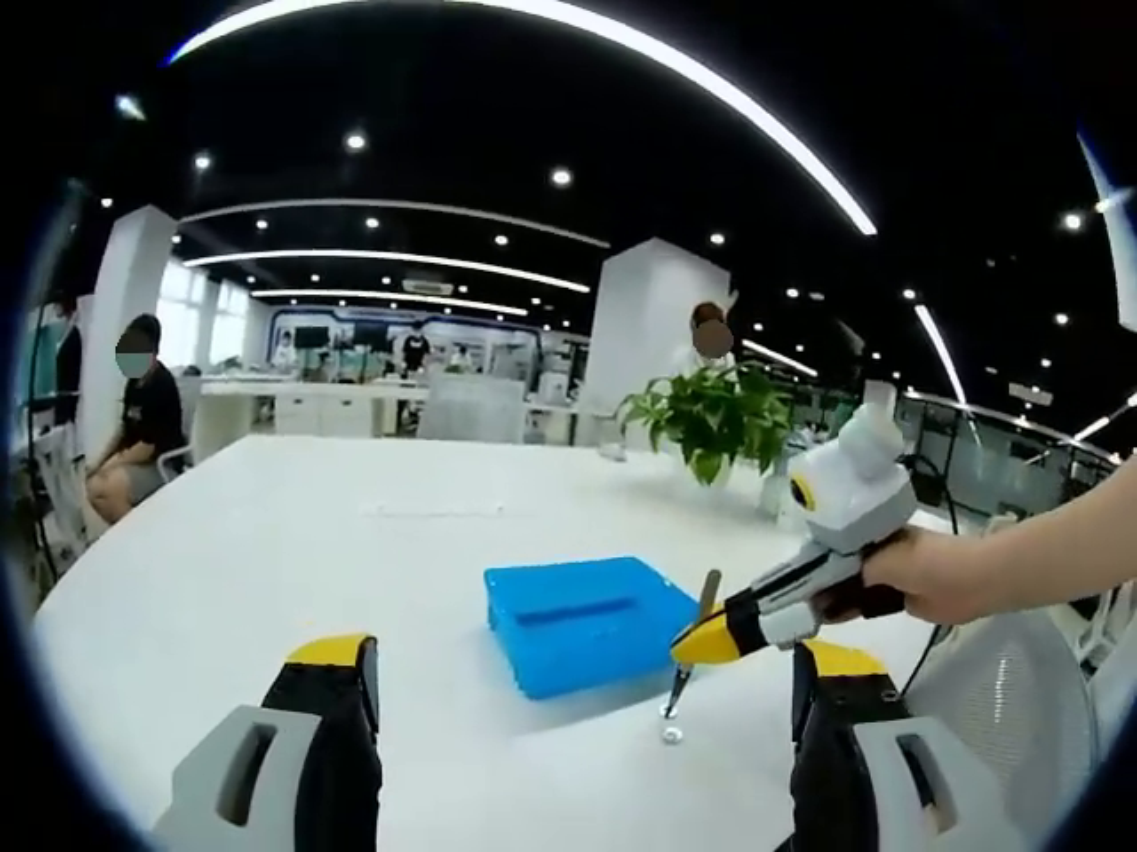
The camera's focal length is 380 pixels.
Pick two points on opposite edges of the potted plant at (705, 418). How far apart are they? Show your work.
Physical span ≈ 22.7 cm
Opposite edges: (688, 372), (726, 470)
Span in the image = √((726 − 688)² + (470 − 372)²) = 105 px
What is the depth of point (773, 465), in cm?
82.0
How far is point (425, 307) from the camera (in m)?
4.517
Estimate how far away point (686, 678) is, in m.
0.227
